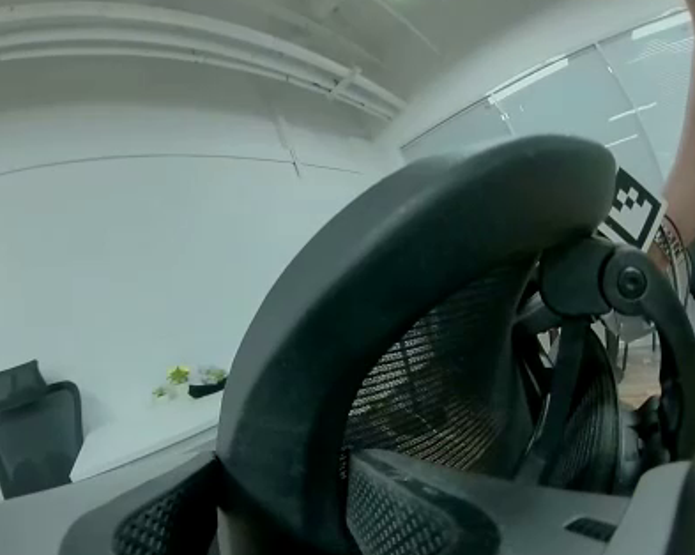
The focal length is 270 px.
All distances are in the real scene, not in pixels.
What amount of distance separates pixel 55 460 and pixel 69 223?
119.8 centimetres

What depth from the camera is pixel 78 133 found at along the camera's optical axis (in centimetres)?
109.0

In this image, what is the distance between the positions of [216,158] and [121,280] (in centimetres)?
113.2

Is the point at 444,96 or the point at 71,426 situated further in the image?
the point at 444,96

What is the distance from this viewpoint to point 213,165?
1.726 m

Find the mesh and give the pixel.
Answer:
[457,389]

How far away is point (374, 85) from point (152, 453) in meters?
3.308

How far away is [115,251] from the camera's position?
1114 millimetres

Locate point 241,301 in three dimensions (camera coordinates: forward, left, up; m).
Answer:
(1.582, 0.654, -0.139)

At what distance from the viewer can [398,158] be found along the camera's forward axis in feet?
10.793

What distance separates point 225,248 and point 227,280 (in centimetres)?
21.6

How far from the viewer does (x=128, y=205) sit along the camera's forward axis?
4.018ft

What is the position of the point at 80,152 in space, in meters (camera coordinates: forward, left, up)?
(1.078, 1.505, 0.840)

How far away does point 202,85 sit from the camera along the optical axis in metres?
1.898

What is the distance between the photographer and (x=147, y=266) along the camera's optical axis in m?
1.223

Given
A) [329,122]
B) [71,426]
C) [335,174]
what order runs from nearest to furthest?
[71,426], [335,174], [329,122]

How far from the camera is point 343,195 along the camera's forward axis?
2688 millimetres

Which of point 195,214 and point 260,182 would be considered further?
point 260,182
